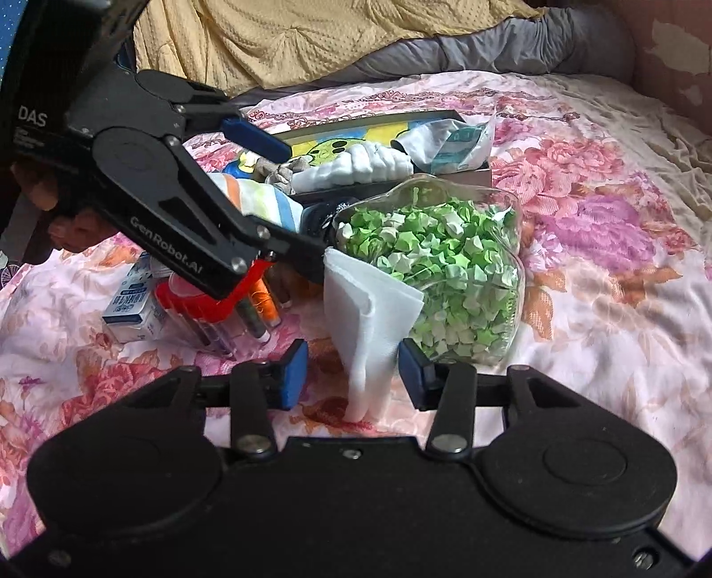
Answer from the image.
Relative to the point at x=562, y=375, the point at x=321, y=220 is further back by six centimetres.
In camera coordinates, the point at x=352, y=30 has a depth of ninety-two centimetres.
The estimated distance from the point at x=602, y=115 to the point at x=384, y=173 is fifty-nine centimetres.
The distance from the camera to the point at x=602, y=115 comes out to fifty centimetres.
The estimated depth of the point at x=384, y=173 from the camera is twenty-nine centimetres.
